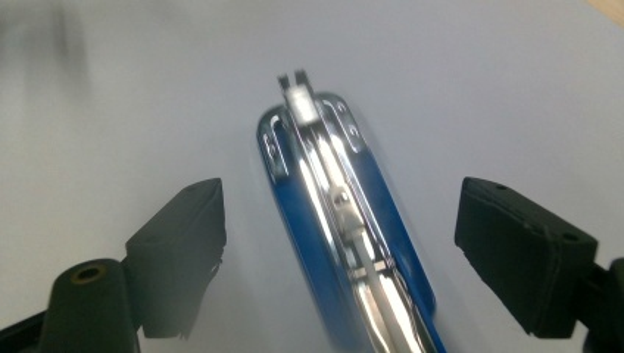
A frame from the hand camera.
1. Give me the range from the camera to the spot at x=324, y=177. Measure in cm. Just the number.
14.6
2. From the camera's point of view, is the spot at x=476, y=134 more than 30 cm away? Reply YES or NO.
NO.
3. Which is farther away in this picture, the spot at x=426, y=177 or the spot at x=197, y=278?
spot at x=426, y=177
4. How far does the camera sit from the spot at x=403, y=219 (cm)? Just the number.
15.8
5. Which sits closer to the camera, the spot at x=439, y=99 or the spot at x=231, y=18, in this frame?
spot at x=439, y=99
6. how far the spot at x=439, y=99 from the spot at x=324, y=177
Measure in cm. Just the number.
9.5
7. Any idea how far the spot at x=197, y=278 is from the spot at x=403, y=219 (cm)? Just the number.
11.1
